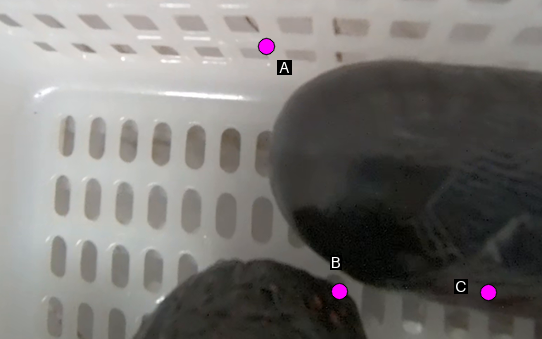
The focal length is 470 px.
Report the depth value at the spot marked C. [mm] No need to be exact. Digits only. 81
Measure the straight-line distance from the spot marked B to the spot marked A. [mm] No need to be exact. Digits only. 48
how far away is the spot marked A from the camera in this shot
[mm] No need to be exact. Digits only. 98
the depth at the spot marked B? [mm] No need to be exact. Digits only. 94
